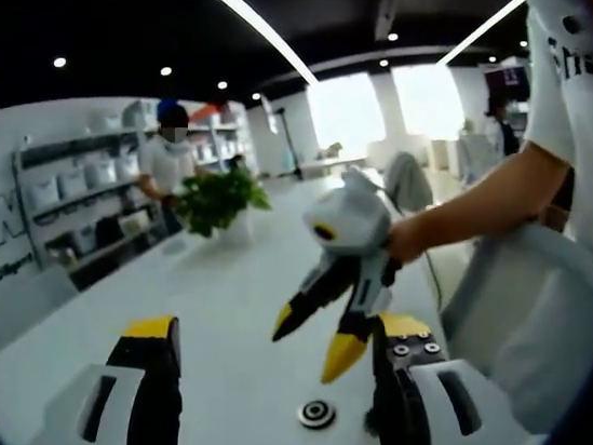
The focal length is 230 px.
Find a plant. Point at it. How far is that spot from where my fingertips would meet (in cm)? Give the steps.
Where the fingertips would meet: at (277, 319), depth: about 11.6 cm
Plant: at (214, 199), depth: about 77.9 cm
Ahead = object depth - fingertip depth = 77.9 - 11.6 = 66.3 cm
Right of the fingertips: about -20.0 cm
Down from the fingertips: about -10.2 cm
Distance = sqrt(ahead^2 + right^2 + down^2) = sqrt(66.3^2 + (-20.0)^2 + (-10.2)^2) = 70.0 cm
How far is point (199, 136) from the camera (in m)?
3.509
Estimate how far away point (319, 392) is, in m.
0.226
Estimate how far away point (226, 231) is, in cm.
85.4
